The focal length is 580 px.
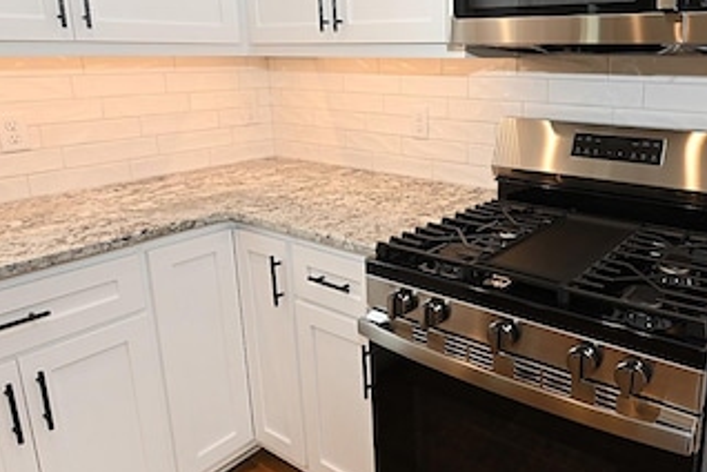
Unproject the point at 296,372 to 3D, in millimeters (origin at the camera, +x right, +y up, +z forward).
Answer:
(-144, -413, 1953)

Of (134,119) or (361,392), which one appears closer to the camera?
(361,392)

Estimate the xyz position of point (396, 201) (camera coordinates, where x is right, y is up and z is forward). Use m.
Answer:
(0.16, 0.12, 1.90)

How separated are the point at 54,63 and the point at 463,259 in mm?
1561

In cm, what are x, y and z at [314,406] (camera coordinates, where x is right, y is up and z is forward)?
(-9, -51, 194)

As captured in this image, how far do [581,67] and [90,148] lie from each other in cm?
167

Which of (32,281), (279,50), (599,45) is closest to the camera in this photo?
(599,45)

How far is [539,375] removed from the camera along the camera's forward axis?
1.14 meters

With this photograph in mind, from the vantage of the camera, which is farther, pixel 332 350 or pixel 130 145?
pixel 130 145

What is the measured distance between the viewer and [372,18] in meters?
1.72

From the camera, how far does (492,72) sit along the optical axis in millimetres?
1795

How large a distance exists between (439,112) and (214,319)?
982mm

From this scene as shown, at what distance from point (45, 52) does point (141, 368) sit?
0.92 m

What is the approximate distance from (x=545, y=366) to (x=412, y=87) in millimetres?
1238

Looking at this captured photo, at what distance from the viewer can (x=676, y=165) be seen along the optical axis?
1.36 m

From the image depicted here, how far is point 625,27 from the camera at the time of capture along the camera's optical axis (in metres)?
1.09

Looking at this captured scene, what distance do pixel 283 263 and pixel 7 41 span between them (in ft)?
2.98

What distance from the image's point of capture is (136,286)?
1.83m

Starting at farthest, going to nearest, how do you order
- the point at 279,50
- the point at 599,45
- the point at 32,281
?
the point at 279,50, the point at 32,281, the point at 599,45

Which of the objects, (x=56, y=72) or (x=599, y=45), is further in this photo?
(x=56, y=72)

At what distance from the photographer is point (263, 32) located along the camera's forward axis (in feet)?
6.87

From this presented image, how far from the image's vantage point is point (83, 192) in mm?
2224

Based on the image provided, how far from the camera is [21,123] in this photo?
2.09m
